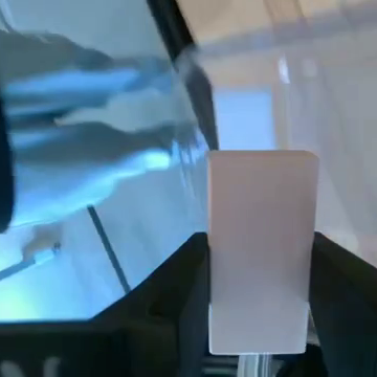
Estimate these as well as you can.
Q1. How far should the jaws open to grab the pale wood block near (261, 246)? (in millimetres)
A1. 27 millimetres

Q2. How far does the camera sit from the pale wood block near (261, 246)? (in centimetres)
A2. 8.9 centimetres

